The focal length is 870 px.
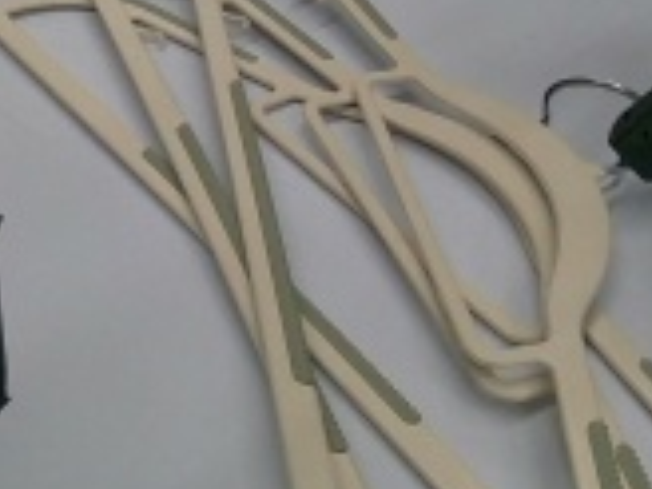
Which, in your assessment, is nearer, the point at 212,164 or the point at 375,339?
the point at 375,339

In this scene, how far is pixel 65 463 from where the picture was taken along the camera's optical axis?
23.6cm

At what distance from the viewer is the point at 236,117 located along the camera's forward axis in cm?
34.8

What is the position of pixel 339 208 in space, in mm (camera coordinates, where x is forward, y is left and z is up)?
(319, -4, 14)

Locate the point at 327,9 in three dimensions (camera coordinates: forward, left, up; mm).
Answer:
(419, 0, 116)

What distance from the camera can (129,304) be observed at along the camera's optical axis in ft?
0.911

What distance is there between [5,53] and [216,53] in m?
0.094

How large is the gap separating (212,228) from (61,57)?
13.3 cm

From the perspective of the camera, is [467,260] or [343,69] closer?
[467,260]

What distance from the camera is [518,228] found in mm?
318

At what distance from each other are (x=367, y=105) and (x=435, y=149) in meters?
0.035

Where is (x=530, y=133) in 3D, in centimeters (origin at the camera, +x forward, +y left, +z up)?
(35.4, -8.2, 4.6)

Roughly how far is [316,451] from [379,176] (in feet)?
0.408

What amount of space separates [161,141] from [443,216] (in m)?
0.114

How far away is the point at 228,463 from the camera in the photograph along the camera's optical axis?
0.241 meters

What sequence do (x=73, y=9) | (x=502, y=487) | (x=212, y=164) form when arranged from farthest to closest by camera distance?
(x=73, y=9) → (x=212, y=164) → (x=502, y=487)

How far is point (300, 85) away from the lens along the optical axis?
1.211 ft

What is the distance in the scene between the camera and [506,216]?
1.058 ft

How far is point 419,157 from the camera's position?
344 millimetres

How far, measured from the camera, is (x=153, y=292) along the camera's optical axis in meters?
0.282

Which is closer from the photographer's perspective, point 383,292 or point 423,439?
point 423,439

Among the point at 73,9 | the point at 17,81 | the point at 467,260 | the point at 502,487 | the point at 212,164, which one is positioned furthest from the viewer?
the point at 73,9

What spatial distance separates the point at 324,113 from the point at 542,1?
0.497 feet
